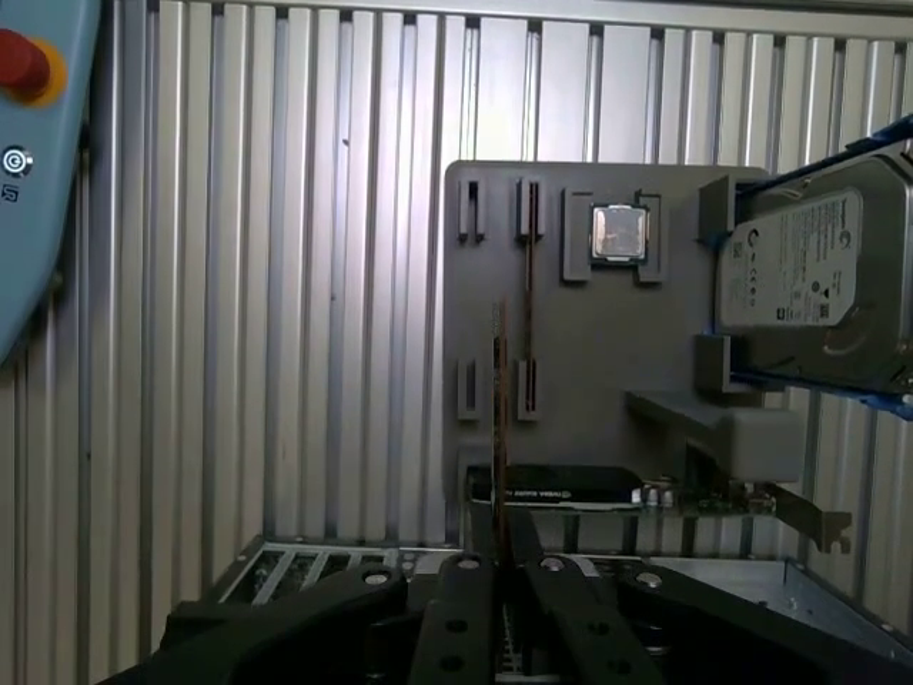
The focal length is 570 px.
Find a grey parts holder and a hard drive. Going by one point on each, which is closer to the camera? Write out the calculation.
Grey parts holder: pixel (587, 356), depth ≈ 35.6 cm
Hard drive: pixel (806, 280), depth ≈ 26.9 cm
Compare the depths: 26.9 < 35.6
Closer to the camera: hard drive
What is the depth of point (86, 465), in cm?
36.1
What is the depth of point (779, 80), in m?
0.358
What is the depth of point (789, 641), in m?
0.088
